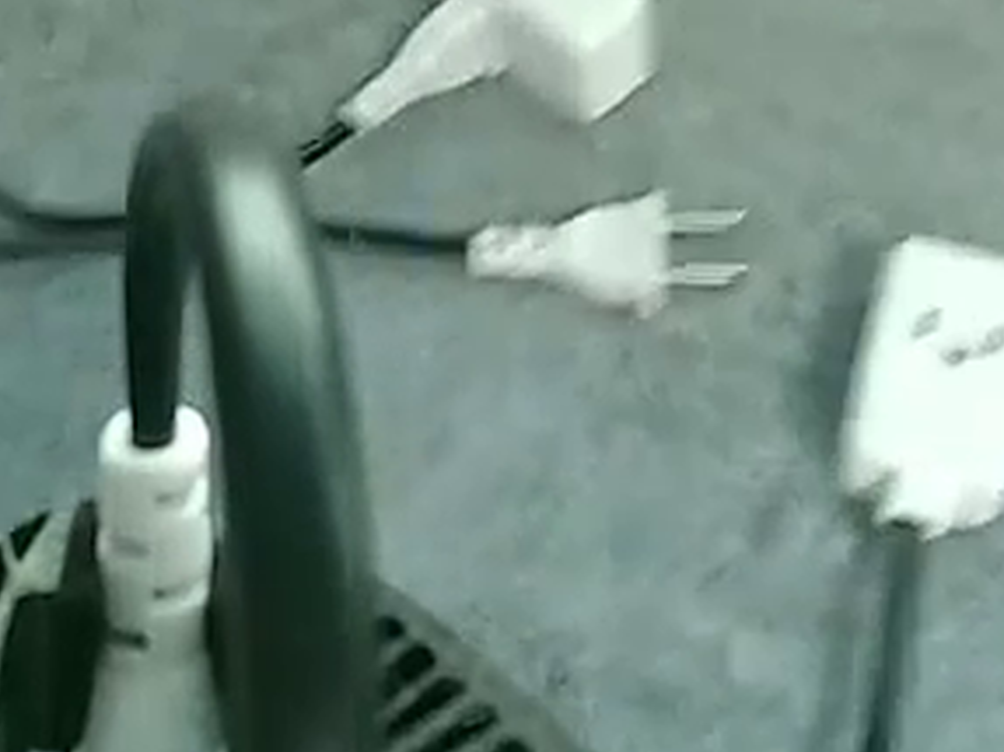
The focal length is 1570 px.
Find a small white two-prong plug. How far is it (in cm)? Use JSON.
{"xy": [606, 253], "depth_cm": 31.6}
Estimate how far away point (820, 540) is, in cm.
28.5
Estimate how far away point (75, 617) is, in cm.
11.4
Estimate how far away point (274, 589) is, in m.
0.075
